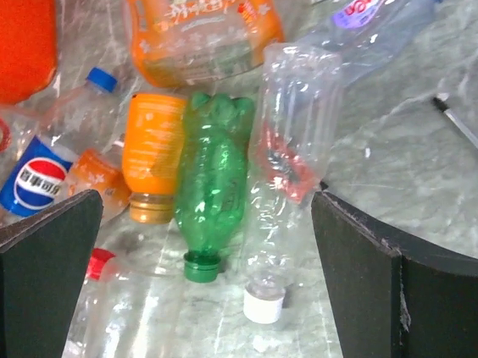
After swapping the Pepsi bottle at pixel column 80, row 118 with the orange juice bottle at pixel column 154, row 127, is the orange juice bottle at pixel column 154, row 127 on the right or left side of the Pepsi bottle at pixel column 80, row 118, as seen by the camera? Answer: left
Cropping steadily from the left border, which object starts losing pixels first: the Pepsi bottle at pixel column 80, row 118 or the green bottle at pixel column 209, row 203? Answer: the Pepsi bottle
